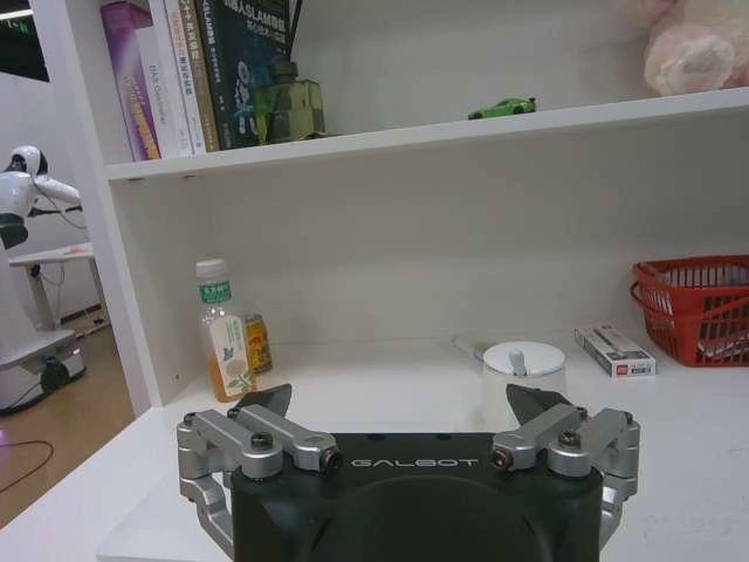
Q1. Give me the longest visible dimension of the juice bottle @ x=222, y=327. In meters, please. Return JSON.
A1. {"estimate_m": 0.20}

